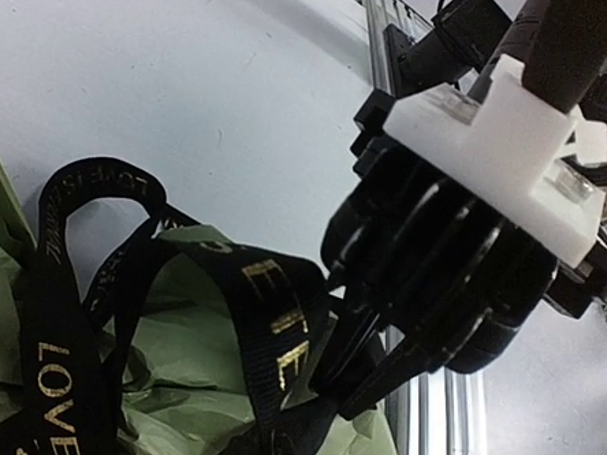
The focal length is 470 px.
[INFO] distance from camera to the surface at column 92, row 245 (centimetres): 21
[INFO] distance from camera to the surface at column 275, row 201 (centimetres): 30
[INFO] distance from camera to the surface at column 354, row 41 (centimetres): 51
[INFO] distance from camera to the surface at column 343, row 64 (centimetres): 45
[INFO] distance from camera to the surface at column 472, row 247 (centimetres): 6
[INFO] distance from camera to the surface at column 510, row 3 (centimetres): 38
